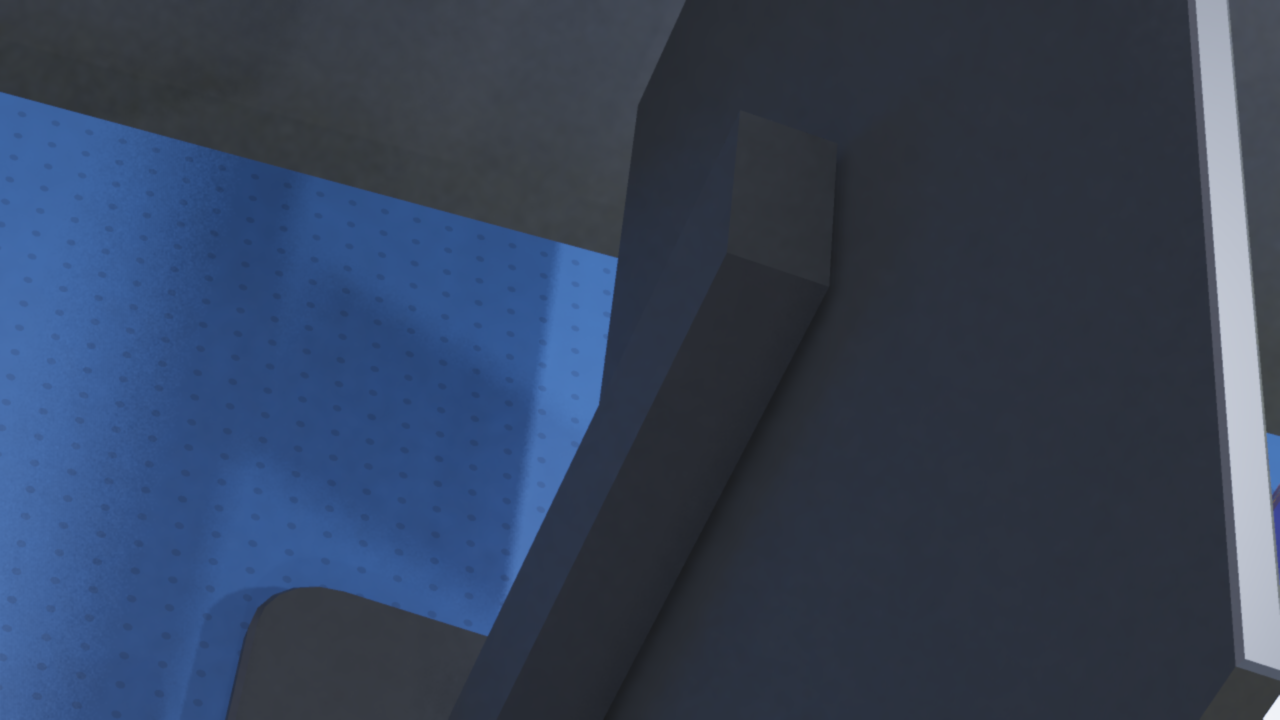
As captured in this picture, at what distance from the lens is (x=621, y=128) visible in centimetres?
129.6

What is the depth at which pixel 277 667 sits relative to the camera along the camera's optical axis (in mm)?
1048

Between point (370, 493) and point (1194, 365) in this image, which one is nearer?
point (1194, 365)

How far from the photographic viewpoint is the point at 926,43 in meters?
0.806

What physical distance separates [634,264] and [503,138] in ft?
0.677

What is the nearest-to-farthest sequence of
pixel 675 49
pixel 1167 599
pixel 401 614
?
1. pixel 1167 599
2. pixel 401 614
3. pixel 675 49

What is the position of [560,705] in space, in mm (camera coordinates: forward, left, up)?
(911, 20, -88)

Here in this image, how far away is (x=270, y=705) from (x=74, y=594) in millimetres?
70

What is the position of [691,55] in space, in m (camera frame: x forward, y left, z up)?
(1.127, -0.016, 0.096)

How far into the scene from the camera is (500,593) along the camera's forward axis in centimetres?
111.7

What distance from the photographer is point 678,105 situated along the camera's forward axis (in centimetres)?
112.0

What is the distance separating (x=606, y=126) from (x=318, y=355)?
0.586 feet

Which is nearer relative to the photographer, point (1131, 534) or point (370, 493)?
point (1131, 534)

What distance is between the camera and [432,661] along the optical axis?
1072 mm

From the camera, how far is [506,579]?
1123 millimetres

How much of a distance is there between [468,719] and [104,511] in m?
0.176

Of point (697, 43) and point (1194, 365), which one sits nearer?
point (1194, 365)

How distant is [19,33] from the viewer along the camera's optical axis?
4.150 feet

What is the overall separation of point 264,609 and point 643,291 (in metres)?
0.147

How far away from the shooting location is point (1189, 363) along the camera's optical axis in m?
0.555

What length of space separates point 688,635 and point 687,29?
346 mm

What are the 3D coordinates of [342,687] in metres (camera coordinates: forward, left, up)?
(1.051, 0.087, -0.096)

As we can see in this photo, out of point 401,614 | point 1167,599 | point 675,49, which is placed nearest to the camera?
point 1167,599
